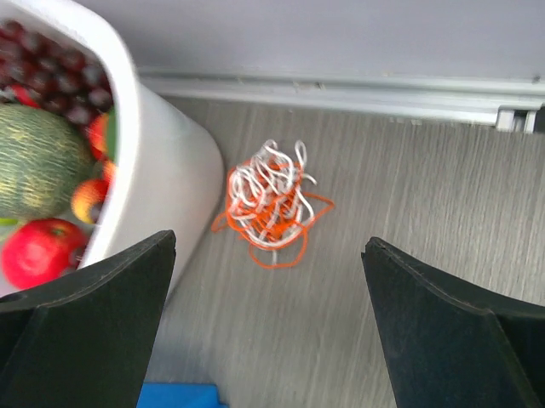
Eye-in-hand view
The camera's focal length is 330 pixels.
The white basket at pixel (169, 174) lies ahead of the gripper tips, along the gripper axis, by 0.076 m.
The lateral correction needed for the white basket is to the left.
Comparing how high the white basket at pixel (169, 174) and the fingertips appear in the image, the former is higher.
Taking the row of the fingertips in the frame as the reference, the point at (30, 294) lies below it.
